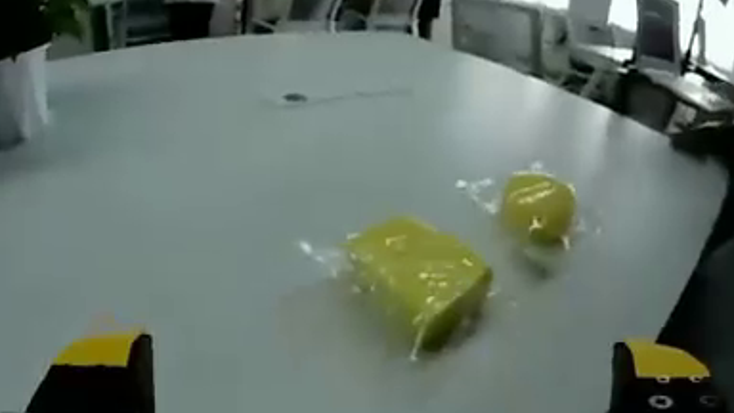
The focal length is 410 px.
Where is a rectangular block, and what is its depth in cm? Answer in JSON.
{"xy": [417, 276], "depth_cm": 25.8}
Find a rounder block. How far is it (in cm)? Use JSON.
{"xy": [538, 207], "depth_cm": 37.9}
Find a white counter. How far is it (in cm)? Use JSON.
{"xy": [134, 209], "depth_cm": 31.1}
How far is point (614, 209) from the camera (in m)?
0.439
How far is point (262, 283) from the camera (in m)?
0.271
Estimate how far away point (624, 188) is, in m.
0.495
